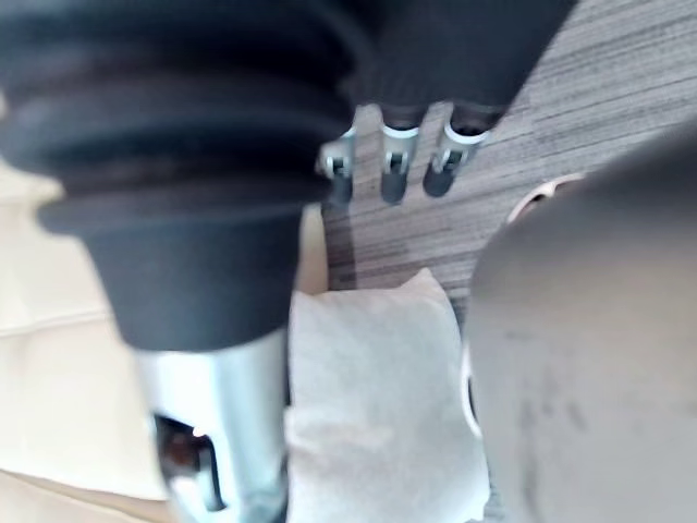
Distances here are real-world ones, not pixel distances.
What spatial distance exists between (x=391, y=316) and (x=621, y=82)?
0.489 metres

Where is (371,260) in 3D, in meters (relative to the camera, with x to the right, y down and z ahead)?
(0.064, -0.026, 0.642)

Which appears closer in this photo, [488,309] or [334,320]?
[488,309]

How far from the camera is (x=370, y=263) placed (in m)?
0.642

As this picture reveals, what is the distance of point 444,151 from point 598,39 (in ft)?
1.894

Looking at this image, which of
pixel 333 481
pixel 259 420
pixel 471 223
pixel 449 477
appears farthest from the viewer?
pixel 471 223

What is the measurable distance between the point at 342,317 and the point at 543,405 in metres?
0.309

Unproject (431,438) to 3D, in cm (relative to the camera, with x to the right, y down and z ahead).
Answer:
(10.7, 19.0, 38.0)

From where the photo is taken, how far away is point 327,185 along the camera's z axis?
0.061 m

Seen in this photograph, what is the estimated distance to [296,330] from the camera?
1.087 feet

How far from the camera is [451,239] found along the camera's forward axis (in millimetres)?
570

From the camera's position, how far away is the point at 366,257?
649 millimetres

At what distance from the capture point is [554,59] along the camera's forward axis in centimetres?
52.0

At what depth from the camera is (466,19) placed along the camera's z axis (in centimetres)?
6.2

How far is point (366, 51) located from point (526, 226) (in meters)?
0.050

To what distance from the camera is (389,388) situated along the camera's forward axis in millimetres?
362

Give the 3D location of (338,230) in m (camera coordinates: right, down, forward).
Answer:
(-0.003, -0.092, 0.687)

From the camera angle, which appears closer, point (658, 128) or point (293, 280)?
point (293, 280)

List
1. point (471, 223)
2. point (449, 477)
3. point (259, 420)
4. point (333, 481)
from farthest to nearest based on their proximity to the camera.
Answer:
point (471, 223)
point (449, 477)
point (333, 481)
point (259, 420)

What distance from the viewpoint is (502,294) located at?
0.240 feet

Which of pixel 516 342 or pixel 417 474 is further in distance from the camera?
pixel 417 474

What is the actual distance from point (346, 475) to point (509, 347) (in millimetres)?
292

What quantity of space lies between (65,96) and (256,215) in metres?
0.027
